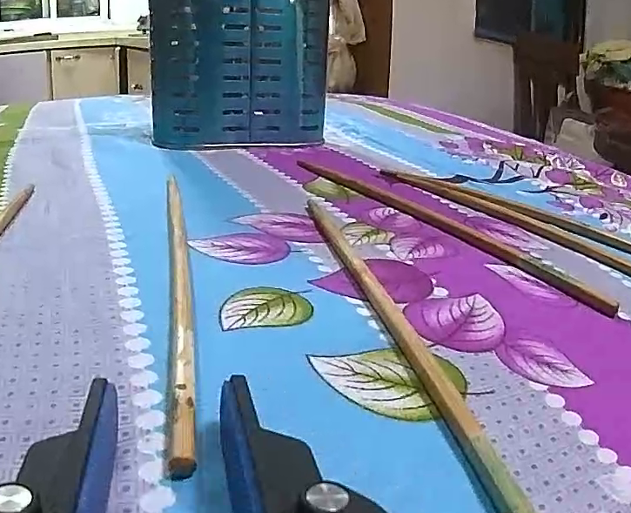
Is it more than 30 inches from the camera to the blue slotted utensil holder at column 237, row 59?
No

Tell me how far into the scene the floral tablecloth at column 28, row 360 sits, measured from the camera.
5.4 inches

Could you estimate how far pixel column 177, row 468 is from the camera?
4.2 inches

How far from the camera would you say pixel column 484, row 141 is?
20.0 inches

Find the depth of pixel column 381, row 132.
19.9 inches

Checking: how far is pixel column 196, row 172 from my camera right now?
13.2 inches

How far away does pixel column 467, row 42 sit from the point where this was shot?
64.3 inches

